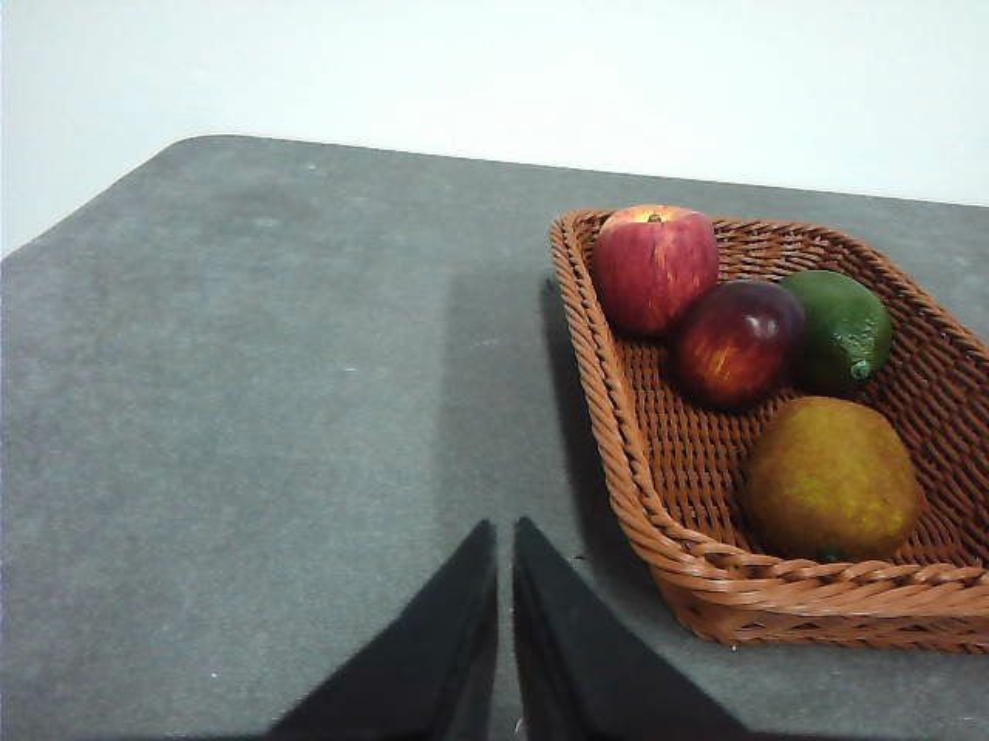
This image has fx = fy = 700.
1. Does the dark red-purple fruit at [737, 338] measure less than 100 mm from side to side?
yes
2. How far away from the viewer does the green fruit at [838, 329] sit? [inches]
about 13.6 in
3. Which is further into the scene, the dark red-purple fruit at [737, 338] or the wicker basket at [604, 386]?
the dark red-purple fruit
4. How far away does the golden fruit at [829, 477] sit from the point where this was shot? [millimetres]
about 250 mm
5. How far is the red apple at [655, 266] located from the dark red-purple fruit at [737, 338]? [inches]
about 2.5 in
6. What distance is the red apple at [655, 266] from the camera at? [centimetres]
about 36.5 cm
